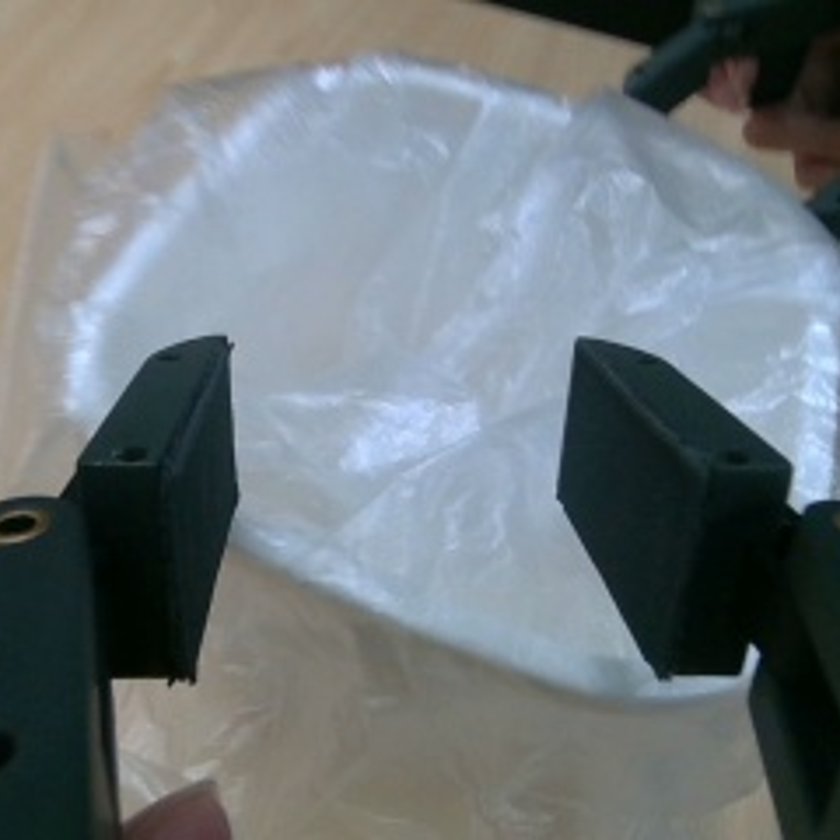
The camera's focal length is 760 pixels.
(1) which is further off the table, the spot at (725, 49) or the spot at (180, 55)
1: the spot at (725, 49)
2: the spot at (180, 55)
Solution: 1
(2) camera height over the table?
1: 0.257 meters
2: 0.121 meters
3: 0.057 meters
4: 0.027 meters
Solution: 1
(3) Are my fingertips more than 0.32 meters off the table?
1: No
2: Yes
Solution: 1
